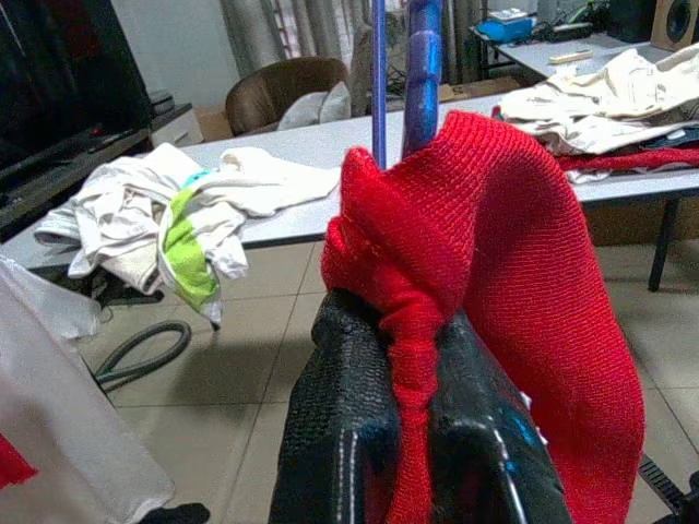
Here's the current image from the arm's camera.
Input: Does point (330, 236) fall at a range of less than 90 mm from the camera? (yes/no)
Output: Yes.
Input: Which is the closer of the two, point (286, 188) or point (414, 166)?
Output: point (414, 166)
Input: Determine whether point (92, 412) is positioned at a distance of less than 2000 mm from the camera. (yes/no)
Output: Yes.
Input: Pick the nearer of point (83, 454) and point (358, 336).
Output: point (358, 336)
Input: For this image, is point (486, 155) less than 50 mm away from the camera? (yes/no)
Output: No.
